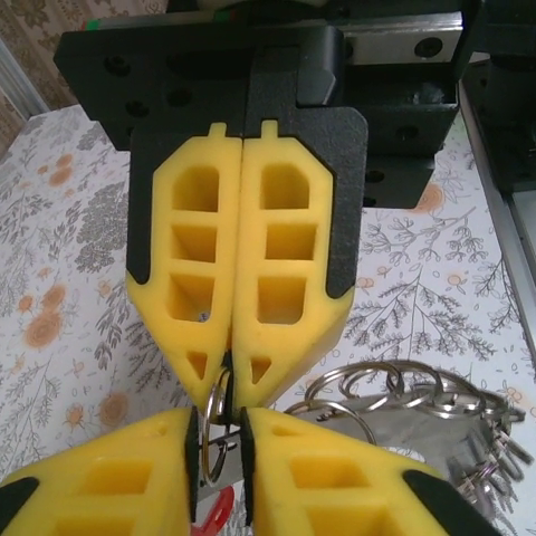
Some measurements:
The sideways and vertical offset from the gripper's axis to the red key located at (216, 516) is 0.001 m right and 0.202 m down.
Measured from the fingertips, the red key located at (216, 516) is 0.233 m away.
